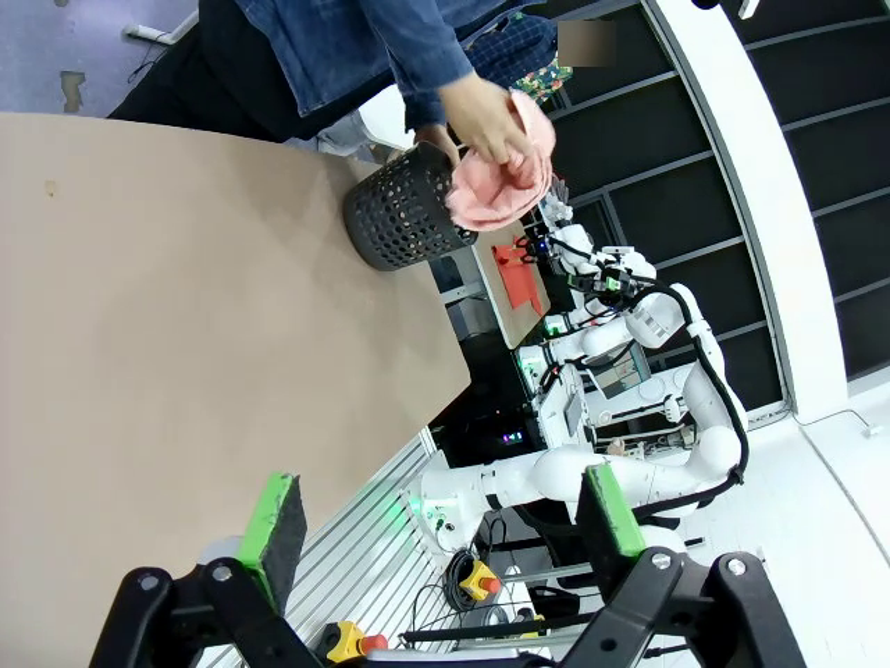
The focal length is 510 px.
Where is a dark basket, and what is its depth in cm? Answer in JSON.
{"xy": [397, 216], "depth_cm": 88.7}
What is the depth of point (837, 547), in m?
2.005
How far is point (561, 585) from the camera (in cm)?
261.2
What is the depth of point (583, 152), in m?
4.068
